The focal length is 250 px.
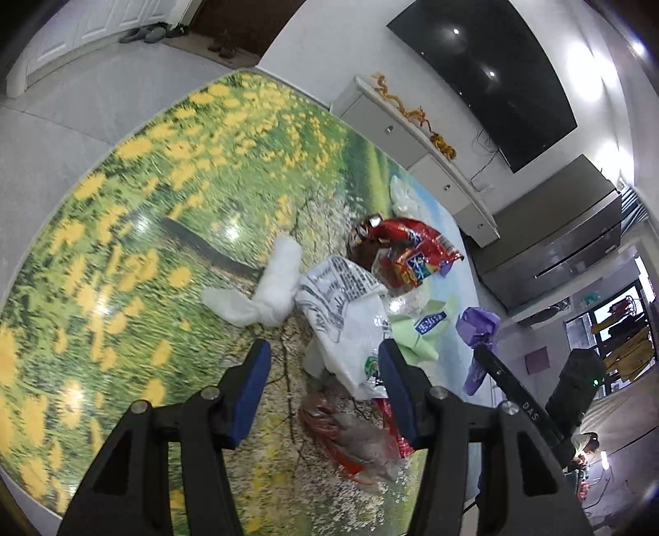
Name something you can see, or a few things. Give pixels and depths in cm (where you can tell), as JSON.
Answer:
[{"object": "reddish clear wrapper", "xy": [350, 441]}, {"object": "white crumpled tissue", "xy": [268, 292], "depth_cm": 14.8}, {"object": "white printed bag", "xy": [350, 325], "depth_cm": 16.9}]

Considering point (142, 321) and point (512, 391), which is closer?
point (142, 321)

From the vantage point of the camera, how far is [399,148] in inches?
56.54

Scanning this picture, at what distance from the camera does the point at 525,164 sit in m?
1.494

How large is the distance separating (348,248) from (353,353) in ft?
0.406

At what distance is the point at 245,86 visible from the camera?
29.1 centimetres

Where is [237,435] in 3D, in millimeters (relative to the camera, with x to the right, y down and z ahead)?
(-28, 49, 64)

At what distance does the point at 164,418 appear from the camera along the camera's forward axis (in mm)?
63

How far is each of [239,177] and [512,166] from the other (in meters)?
2.299

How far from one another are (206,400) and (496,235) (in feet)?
8.365

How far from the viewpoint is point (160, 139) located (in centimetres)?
16.9

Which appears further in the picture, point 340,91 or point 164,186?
point 340,91

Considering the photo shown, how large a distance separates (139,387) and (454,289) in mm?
426

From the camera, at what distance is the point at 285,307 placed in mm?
153

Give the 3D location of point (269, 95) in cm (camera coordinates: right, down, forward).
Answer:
(-8.8, -28.5, 31.5)

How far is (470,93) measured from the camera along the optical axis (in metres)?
1.171

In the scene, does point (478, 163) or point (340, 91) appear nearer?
point (340, 91)

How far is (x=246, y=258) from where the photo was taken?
0.179 meters
